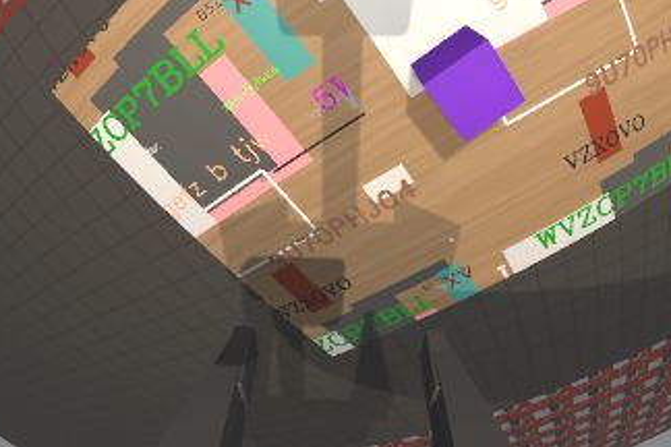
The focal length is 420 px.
How far does the block at pixel (469, 81) sit from the gripper fingertips? Reply in plain English. -> It's 14.1 cm.
how far sideways is point (413, 21) from the tool tip
Reply in plain English. -> 3.9 cm right.
Can you tell which is nearer the fingertips, point (649, 156) or point (257, 145)? Reply in plain English. -> Point (257, 145), it's closer.
In the direction the fingers point, how far is point (413, 21) ahead of the jaws? Reply in plain English. -> About 14.8 cm along the axis.
